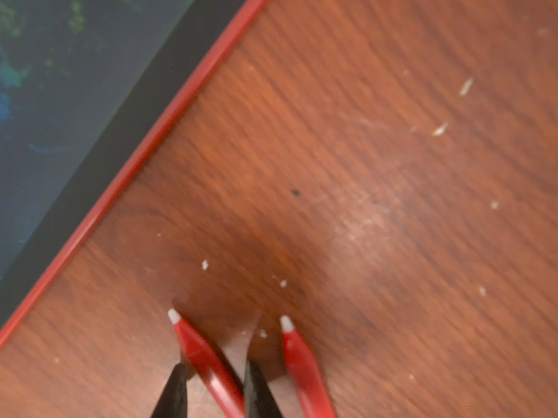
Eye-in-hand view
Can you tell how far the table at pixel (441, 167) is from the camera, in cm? 8.1 centimetres
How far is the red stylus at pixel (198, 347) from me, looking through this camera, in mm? 82 millimetres
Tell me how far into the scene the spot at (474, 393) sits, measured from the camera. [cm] 10.0 centimetres
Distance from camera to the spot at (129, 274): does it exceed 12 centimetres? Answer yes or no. no
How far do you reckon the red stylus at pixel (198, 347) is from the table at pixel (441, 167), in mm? 80 millimetres
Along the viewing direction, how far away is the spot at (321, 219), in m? 0.081 metres
